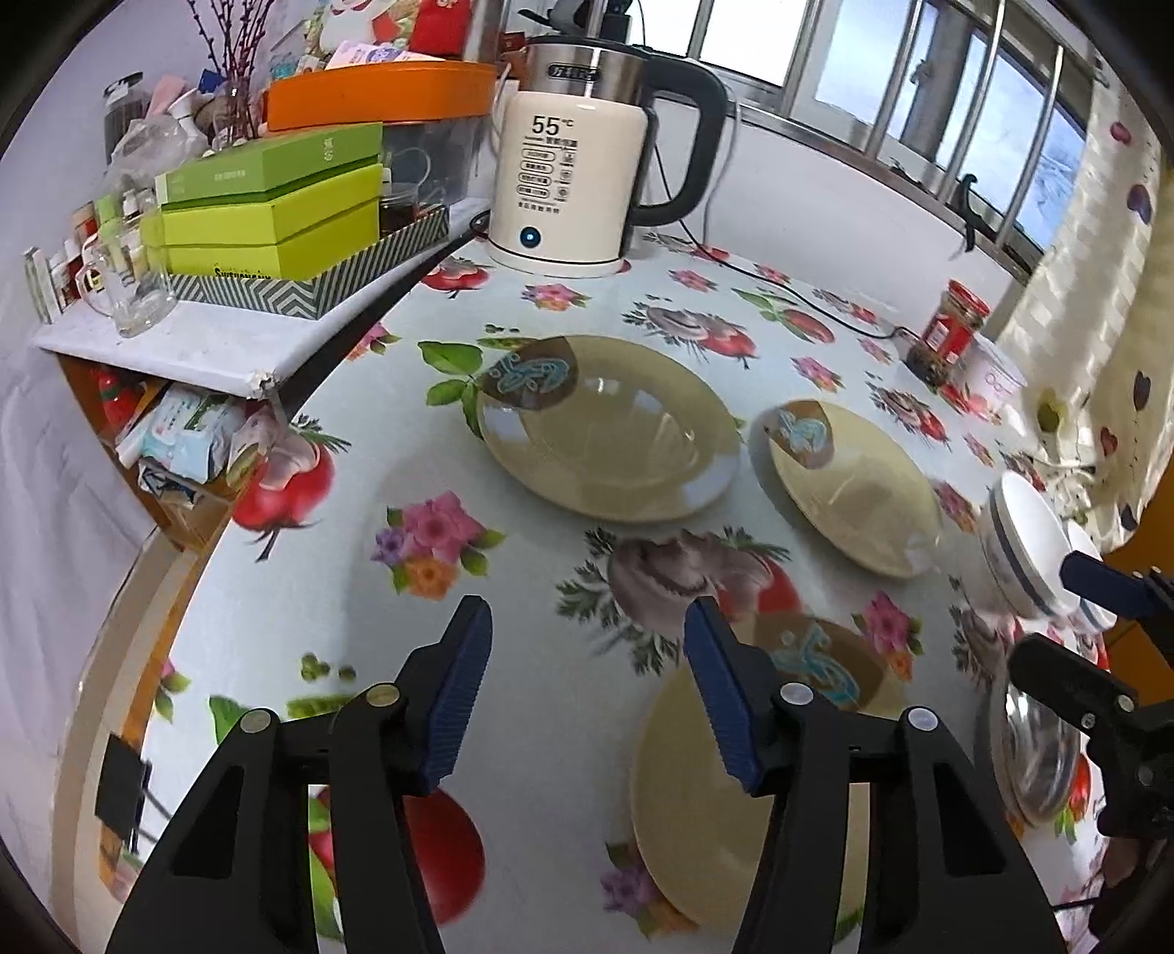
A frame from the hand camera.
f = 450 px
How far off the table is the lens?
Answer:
17.7 cm
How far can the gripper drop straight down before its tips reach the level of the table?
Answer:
5.5 cm
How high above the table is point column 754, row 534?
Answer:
0.0 cm
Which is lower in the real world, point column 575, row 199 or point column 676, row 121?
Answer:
Point column 575, row 199
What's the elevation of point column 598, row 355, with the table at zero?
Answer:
1.6 cm
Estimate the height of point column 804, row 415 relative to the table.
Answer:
1.7 cm
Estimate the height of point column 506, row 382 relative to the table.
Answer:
1.7 cm
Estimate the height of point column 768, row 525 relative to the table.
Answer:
0.0 cm
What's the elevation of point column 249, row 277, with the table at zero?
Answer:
3.0 cm
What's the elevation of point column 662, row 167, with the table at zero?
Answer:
9.1 cm
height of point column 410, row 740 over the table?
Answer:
9.4 cm
